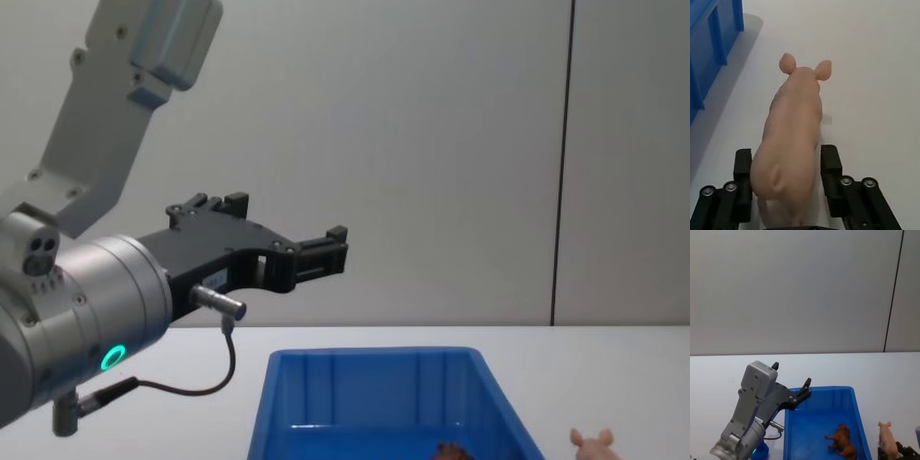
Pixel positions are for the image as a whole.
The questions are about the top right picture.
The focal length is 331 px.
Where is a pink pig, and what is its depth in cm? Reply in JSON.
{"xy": [792, 141], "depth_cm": 15.6}
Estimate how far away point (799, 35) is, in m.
0.292
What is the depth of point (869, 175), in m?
0.192
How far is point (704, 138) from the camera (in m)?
0.208
